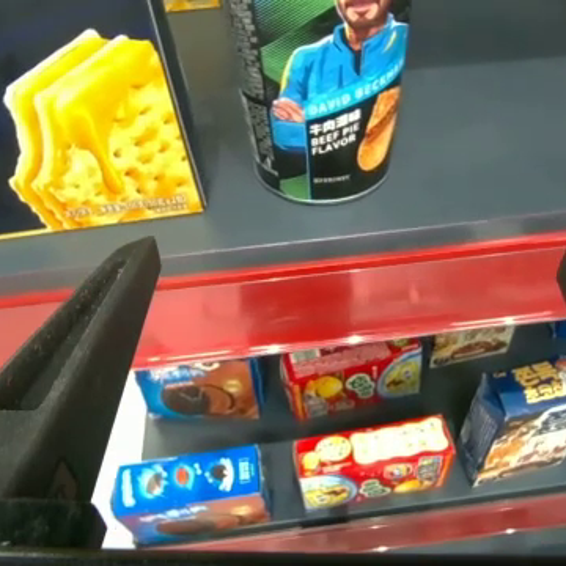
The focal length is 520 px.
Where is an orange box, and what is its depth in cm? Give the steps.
Pixel: (360, 464)
Edge pixels: (299, 476), (453, 448)
Apparent size = √((453 - 299)² + (476 - 448)²) = 157 px
Physical size ≈ 14.3 cm
Distance = focal length × physical size / apparent size = 520 × 14.3 / 157 = 47.4 cm
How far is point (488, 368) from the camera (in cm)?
60.2
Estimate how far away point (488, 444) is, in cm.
45.6
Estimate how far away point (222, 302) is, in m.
0.211
